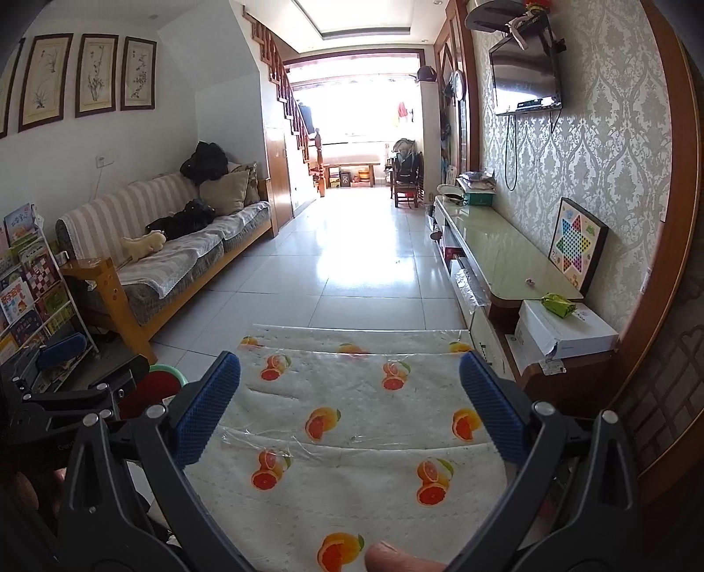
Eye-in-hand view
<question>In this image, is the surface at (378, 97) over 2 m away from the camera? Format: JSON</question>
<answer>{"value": true}</answer>
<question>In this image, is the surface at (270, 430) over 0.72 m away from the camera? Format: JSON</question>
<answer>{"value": false}</answer>
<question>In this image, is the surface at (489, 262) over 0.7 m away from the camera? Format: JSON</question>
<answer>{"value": true}</answer>
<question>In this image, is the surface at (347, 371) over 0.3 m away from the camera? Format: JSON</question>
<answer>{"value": true}</answer>
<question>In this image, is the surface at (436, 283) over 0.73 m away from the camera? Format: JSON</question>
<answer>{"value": true}</answer>
